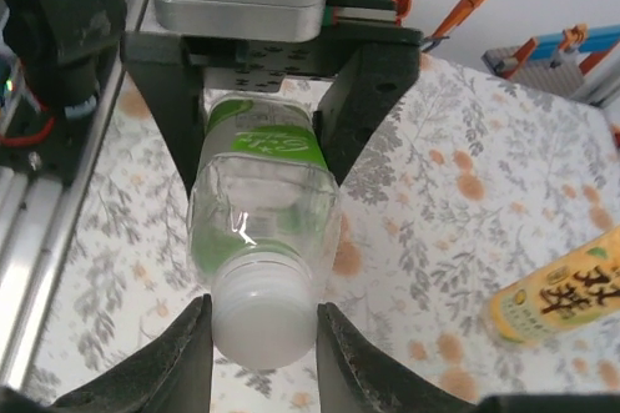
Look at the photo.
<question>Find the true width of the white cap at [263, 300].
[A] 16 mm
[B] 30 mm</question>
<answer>B</answer>
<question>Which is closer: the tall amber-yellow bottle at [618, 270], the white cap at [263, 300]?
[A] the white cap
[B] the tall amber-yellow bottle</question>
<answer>A</answer>
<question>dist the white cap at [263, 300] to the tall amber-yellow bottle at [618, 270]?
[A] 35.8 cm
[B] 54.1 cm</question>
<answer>A</answer>
